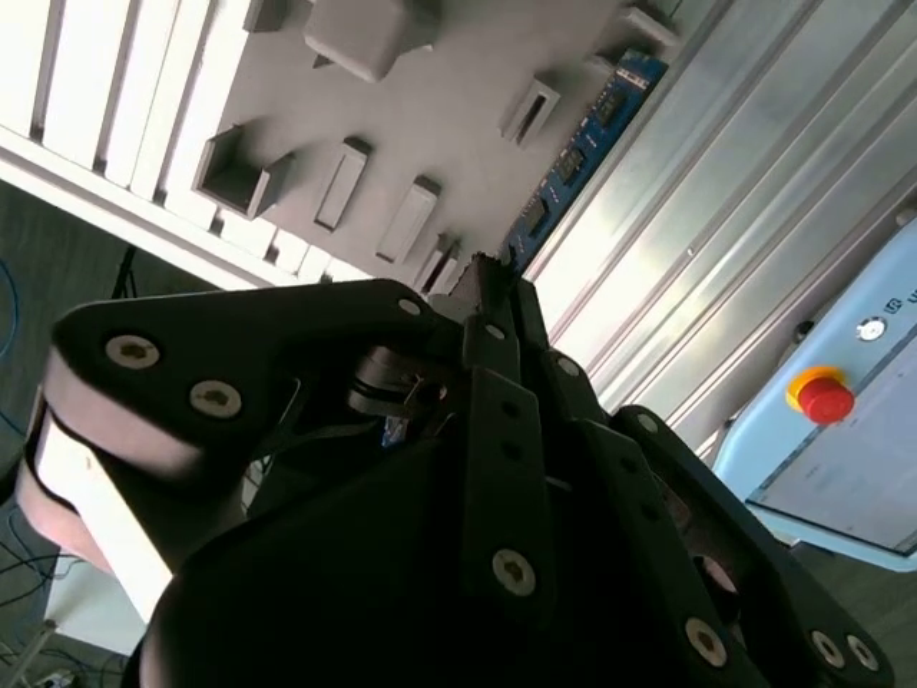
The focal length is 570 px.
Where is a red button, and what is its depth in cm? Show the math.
Position in the image: (826, 400)
Opposite edges: (807, 383), (843, 418)
Apparent size = √((843 - 807)² + (418 - 383)²) = 50 px
True size ≈ 3.0 cm
Distance from the camera = focal length × true size / apparent size = 570 × 3.0 / 50 = 34.2 cm
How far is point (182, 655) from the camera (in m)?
0.05
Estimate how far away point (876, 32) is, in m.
0.30
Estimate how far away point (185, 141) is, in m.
0.35
